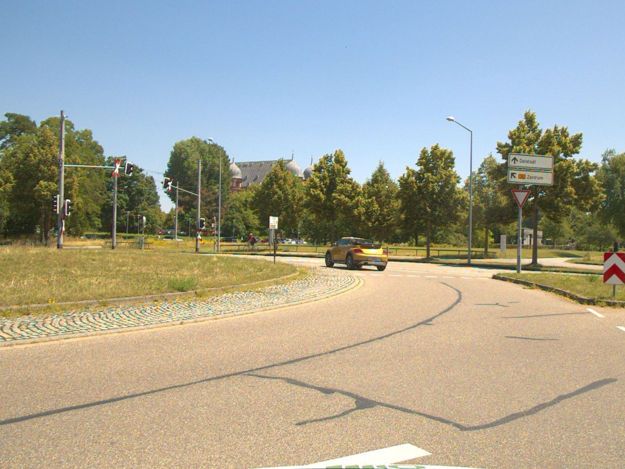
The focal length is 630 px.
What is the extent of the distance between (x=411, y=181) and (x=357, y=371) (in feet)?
141

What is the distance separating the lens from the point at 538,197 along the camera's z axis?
40569 mm

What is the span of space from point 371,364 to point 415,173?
45.5 metres

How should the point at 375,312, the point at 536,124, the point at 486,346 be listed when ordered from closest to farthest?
the point at 486,346, the point at 375,312, the point at 536,124

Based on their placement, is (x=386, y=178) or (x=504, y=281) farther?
(x=386, y=178)

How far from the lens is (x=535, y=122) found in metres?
44.6

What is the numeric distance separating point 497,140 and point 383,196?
19.4 meters

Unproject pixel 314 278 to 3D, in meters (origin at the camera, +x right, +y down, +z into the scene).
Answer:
(0.06, 1.31, 20.01)

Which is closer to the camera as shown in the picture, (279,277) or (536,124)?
(279,277)

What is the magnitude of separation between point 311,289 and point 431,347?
7.36 metres

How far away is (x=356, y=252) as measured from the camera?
28.3m

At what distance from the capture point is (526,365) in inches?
296

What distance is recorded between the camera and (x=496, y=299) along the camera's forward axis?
1544 centimetres

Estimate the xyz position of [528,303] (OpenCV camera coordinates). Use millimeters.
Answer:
(5145, 1566, 14828)

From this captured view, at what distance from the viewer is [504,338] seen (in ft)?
31.1

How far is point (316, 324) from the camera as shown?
34.5 feet

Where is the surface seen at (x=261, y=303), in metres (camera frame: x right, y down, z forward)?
(-1.01, 1.29, 12.58)

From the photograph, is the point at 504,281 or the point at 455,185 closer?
the point at 504,281

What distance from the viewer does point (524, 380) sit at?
22.1 ft

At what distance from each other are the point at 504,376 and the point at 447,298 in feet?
28.8

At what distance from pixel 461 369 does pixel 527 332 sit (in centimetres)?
366

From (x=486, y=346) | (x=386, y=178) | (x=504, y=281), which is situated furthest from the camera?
(x=386, y=178)

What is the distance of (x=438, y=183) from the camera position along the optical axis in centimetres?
5332
